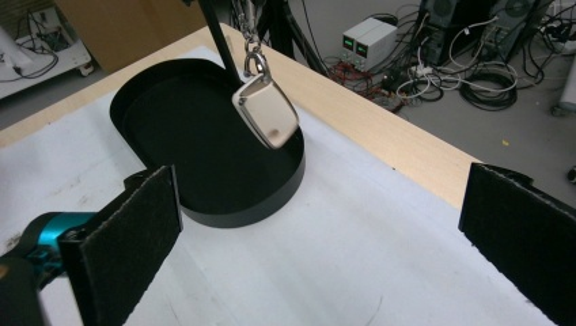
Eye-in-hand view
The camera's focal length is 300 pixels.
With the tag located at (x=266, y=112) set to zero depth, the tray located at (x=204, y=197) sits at 7.3 cm.
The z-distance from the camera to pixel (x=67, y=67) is 160.0 cm.
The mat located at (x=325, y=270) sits 25.0 cm from the camera.
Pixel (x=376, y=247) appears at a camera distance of 25.7 cm.
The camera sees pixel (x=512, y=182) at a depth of 7.4 cm.
